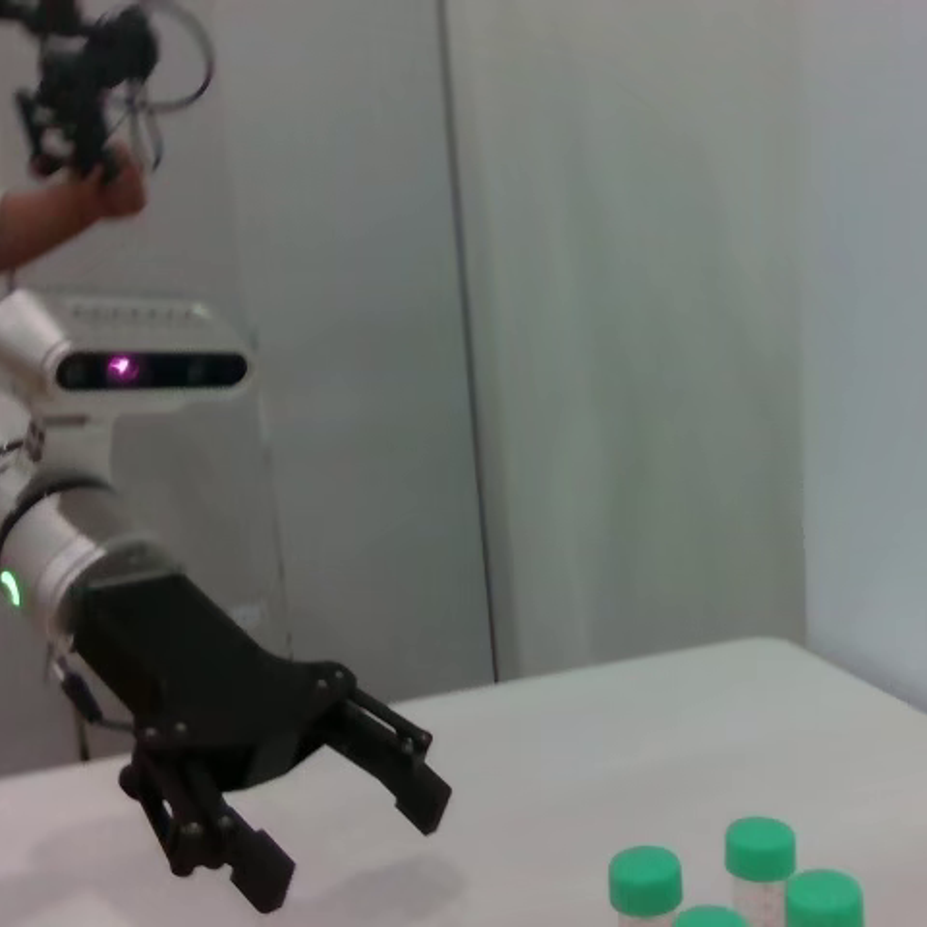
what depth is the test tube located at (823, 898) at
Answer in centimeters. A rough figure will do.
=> approximately 32 cm
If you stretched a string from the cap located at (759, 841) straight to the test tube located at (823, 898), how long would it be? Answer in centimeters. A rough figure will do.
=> approximately 4 cm
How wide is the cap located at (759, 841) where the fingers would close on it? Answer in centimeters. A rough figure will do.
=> approximately 2 cm
